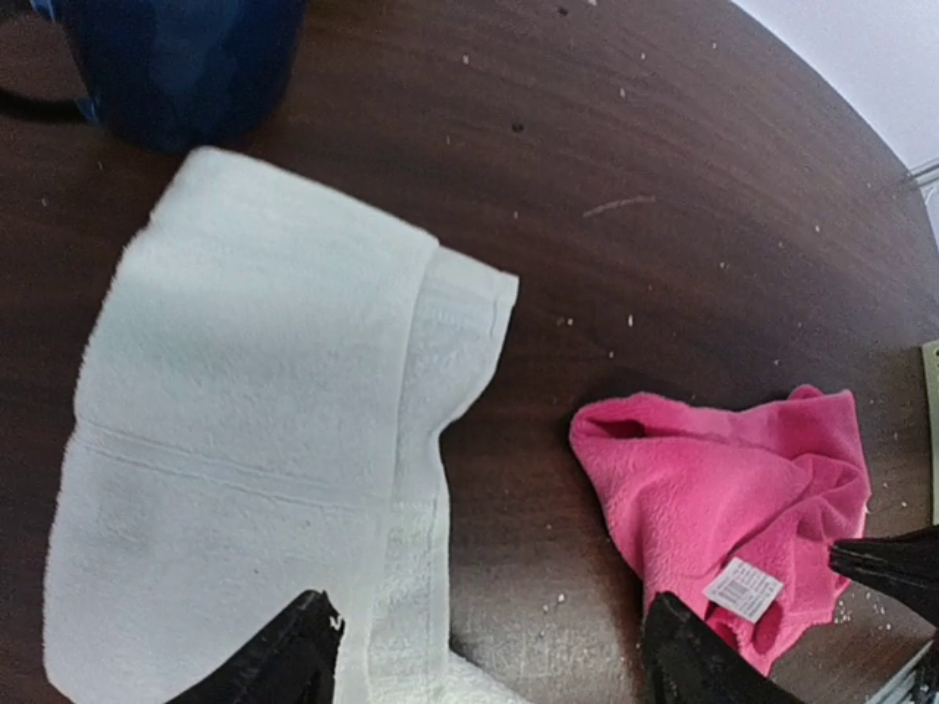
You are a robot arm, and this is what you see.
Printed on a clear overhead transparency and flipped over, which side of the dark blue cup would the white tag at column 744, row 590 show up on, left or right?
left
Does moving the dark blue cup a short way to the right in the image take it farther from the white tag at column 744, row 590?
no
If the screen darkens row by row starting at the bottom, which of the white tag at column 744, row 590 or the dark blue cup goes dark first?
the white tag
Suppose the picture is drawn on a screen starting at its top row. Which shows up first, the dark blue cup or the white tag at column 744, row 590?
the dark blue cup
